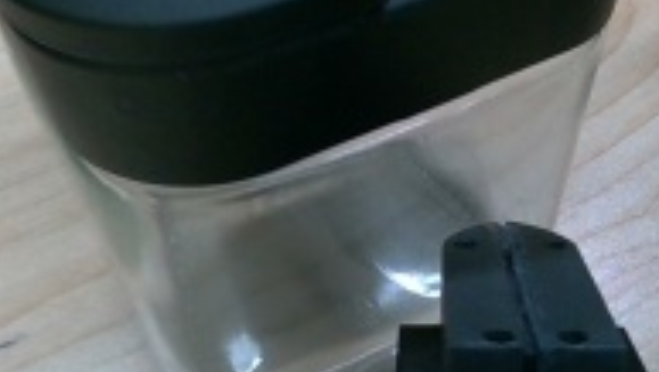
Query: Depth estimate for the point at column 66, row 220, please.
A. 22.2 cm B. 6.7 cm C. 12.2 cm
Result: A
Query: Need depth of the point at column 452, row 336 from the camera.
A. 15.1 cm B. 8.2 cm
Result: B
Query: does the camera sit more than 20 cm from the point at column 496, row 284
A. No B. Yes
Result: A
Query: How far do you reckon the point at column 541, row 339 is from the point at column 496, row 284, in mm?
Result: 17 mm
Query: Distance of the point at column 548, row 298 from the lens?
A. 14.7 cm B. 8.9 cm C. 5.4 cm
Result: B
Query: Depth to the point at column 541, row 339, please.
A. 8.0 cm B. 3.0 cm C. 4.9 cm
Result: A
